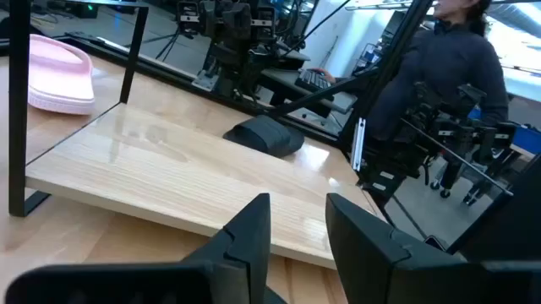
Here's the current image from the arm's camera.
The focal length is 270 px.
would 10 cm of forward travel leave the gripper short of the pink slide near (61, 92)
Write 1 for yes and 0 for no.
1
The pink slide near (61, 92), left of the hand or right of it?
Left.
